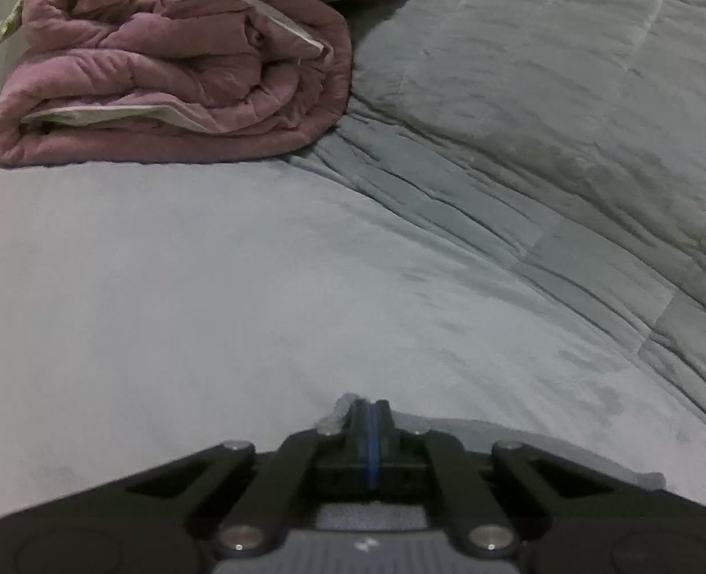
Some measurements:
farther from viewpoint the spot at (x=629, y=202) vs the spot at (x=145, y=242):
The spot at (x=629, y=202)
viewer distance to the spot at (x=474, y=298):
0.31 metres
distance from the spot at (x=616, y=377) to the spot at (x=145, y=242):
0.34 metres
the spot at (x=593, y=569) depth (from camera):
0.04 metres
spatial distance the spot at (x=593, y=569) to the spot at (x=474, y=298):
0.27 metres
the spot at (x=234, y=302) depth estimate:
0.23 metres
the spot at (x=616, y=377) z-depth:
0.25 metres
